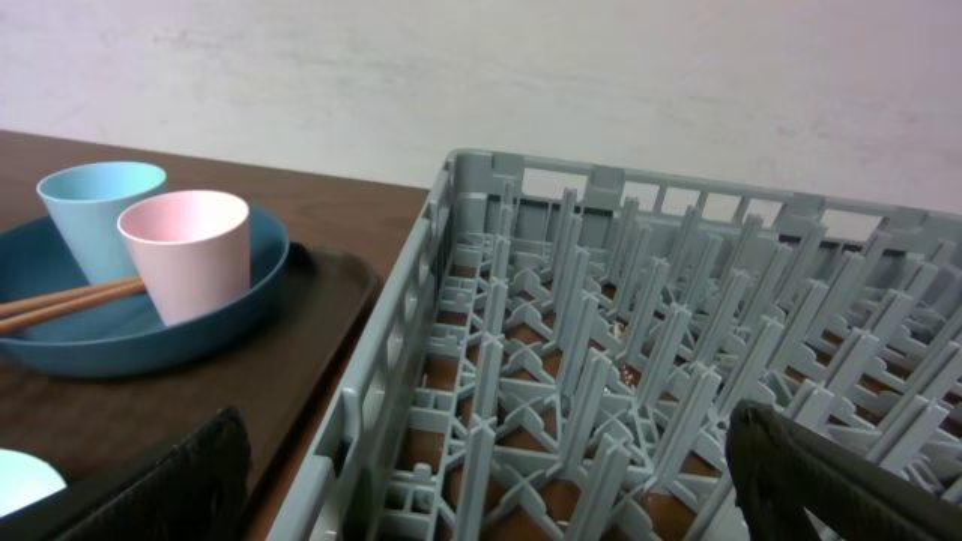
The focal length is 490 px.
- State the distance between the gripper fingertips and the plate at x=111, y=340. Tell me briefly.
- Estimated at 264 millimetres.
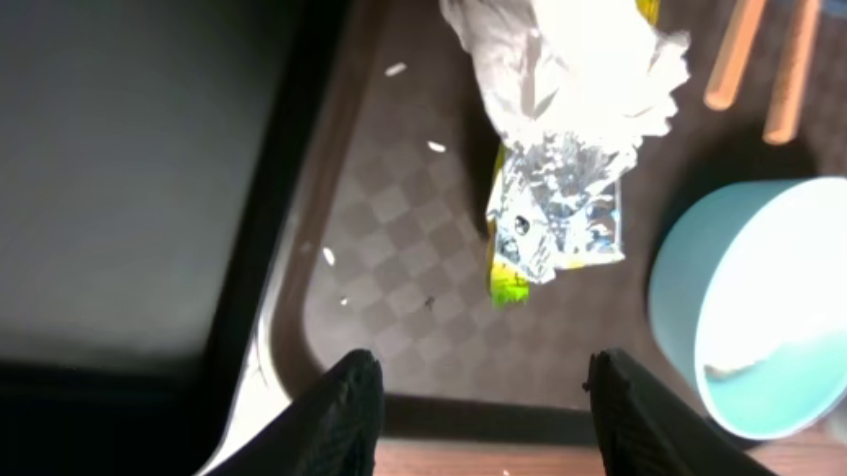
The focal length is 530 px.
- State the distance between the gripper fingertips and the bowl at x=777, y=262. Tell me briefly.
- Estimated at 226 millimetres.
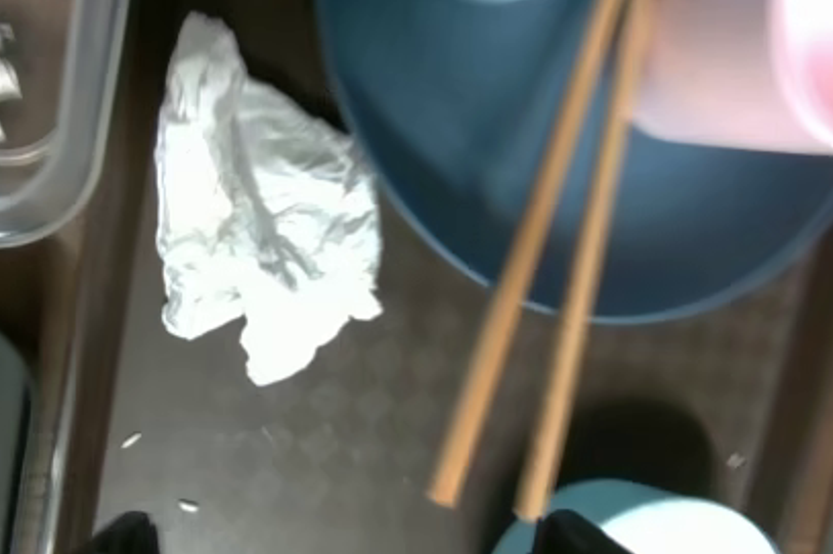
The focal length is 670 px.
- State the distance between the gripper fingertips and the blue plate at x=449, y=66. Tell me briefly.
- Estimated at 180 millimetres.
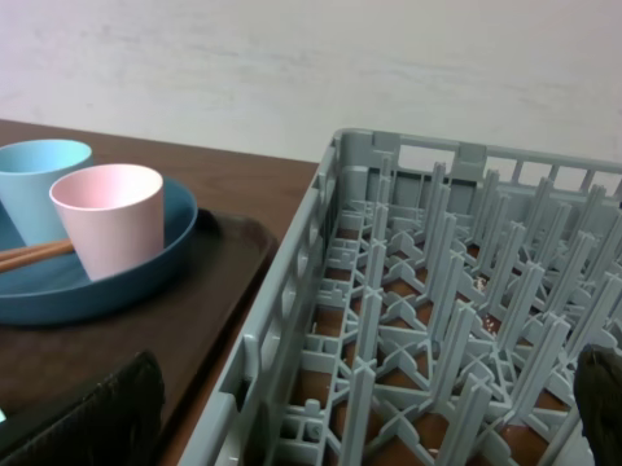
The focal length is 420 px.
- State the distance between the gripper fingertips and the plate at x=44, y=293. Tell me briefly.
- Estimated at 264 millimetres.
